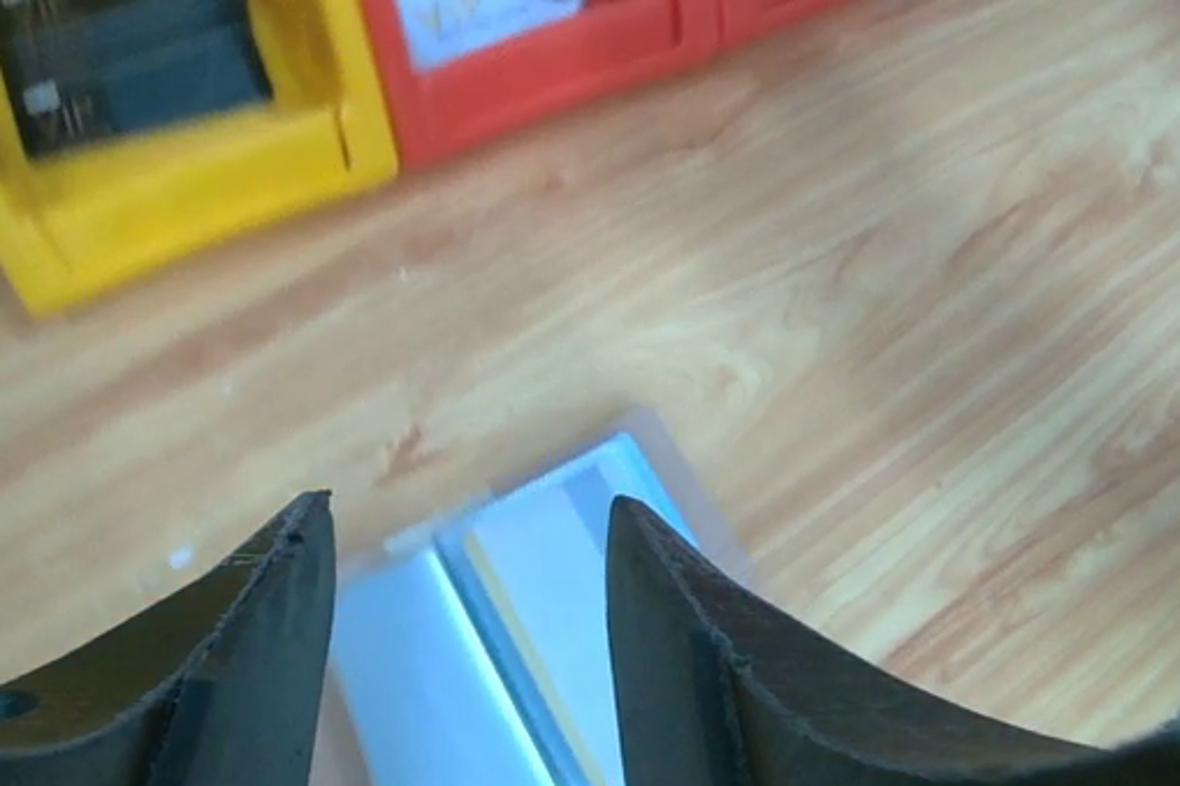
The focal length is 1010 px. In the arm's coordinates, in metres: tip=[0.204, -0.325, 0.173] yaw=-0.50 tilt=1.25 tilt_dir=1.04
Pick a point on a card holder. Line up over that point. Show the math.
Card holder: at (499, 694)
Going straight down, the gripper lands at: (416, 641)
Gap right in the image: about 0.024 m
Gap up in the image: about -0.015 m
Image right, in the arm's axes = (cos(yaw), sin(yaw)) = (cos(-0.50), sin(-0.50)) = (0.878, -0.479)
Image up, in the arm's axes = (-sin(yaw), cos(yaw)) = (0.479, 0.878)
Move = gap right * image right + gap up * image up = 0.024 * (0.878, -0.479) + (-0.015) * (0.479, 0.878) = (0.014, -0.025) m
Target = tip + move = (0.204, -0.325) + (0.014, -0.025) = (0.218, -0.350) m
Length of the move = sqrt(0.014^2 + (-0.025)^2) = 0.029 m
Lined up before moving (within 0.02 m)? 0.029 >= 0.02, so no
